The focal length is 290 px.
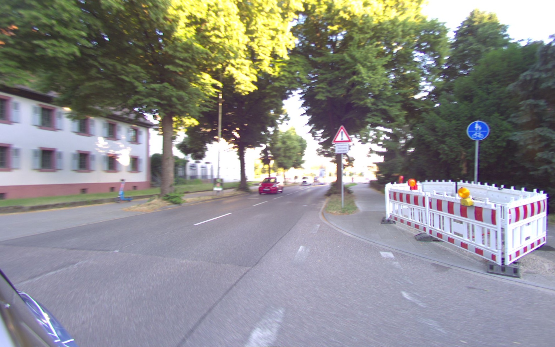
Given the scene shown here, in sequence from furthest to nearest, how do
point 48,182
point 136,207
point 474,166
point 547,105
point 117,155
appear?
point 117,155 → point 48,182 → point 136,207 → point 474,166 → point 547,105

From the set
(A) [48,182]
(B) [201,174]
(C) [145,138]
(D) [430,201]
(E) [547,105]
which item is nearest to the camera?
(D) [430,201]

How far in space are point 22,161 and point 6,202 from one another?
5.76 metres

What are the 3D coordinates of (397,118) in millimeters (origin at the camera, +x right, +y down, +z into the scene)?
(7861, -3318, 18318)

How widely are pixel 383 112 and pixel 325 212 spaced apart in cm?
889

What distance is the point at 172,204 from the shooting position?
13.8 meters

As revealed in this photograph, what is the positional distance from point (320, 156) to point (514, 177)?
22.1m

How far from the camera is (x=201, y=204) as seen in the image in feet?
53.0

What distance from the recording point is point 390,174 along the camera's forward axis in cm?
4326

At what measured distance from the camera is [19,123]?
63.2ft

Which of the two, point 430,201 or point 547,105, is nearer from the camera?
point 430,201

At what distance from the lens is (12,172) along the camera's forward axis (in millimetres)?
18884

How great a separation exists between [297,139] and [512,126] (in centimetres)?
4441

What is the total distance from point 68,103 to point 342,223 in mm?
15158

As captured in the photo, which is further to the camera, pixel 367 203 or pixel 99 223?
pixel 367 203

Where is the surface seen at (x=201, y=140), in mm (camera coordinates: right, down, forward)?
(-6014, -2625, 24329)

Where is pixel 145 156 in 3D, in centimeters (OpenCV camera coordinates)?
(-1411, -179, 3196)

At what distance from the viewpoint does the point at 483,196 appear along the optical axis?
27.5 ft

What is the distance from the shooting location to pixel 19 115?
19.2 metres

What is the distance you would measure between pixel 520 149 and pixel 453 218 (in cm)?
653

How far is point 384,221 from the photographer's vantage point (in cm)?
988

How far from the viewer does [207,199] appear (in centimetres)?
1809

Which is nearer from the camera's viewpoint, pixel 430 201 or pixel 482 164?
pixel 430 201
